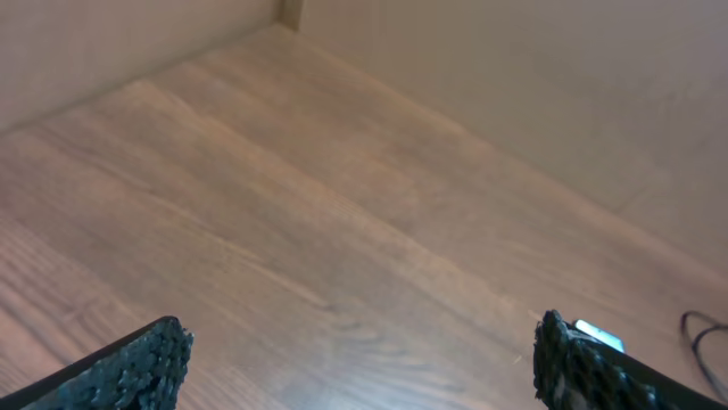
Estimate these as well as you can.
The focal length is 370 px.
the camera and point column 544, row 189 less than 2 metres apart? yes
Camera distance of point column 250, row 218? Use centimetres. 49.4 centimetres
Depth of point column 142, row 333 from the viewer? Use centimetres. 8.0 centimetres
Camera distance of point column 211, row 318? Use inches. 15.6 inches
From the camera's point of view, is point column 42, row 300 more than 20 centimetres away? yes
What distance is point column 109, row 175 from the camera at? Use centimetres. 46.9 centimetres
